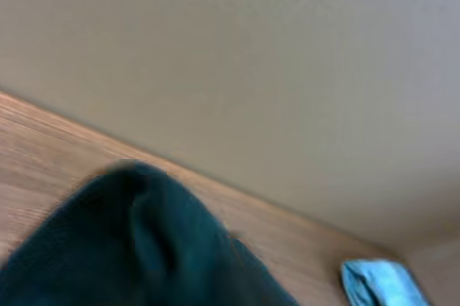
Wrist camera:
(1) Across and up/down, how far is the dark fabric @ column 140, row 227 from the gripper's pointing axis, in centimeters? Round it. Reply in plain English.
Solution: The in-plane displacement from the gripper axis to the dark fabric @ column 140, row 227 amounts to 5 cm to the left and 12 cm down.
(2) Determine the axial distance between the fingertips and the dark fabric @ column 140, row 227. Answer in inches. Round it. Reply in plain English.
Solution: The forward offset of the dark fabric @ column 140, row 227 from the gripper's fingertips along the gripper's pointing direction is 5 in.
